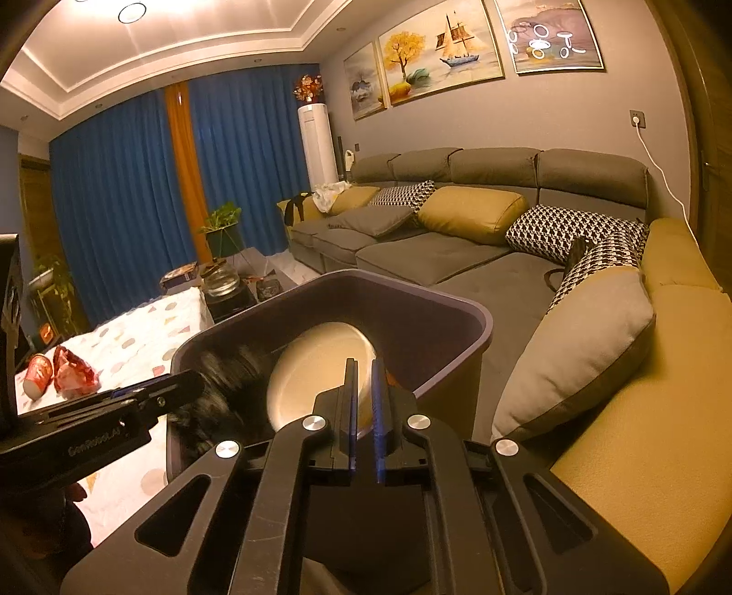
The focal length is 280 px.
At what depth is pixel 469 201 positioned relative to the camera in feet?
4.576

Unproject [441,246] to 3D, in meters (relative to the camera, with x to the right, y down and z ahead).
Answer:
(0.386, -0.266, 1.362)

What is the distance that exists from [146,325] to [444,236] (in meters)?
1.460

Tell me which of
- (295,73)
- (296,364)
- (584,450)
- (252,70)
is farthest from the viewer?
(295,73)

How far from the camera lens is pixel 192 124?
2.273 metres

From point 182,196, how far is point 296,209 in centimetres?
136.6

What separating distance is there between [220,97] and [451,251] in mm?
3129

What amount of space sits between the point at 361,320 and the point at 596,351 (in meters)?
0.285

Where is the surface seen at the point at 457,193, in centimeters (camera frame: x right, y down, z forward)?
(53.8, -61.4, 150.0)

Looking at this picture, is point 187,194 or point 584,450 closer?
point 584,450

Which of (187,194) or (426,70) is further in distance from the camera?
(187,194)

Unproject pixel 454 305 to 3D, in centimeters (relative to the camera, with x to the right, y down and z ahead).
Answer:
(6.8, 0.5, 20.7)

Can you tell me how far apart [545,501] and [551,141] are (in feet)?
5.890

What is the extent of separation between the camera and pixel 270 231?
316.2 centimetres

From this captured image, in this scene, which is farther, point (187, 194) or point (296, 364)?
point (187, 194)

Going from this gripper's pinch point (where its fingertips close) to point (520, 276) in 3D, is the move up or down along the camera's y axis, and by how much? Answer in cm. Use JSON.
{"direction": "up", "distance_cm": 12.2}

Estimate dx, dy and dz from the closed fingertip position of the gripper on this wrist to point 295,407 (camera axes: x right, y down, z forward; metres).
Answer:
(-0.037, 0.020, 0.008)

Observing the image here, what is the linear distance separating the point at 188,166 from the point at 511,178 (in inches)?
121.10

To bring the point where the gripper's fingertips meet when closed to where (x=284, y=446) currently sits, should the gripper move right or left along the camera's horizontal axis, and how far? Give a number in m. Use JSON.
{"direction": "left", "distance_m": 0.022}

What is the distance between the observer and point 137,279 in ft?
7.950

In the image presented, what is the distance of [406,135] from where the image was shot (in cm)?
217.1

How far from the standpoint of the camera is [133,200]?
217.0 centimetres

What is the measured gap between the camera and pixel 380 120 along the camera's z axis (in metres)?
2.347

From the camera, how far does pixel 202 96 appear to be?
2.205 m

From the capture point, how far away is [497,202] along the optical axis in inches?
49.90

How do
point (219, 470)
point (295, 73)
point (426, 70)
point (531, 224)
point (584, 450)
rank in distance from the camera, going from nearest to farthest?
point (219, 470), point (584, 450), point (531, 224), point (426, 70), point (295, 73)

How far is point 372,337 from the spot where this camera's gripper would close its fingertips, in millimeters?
202
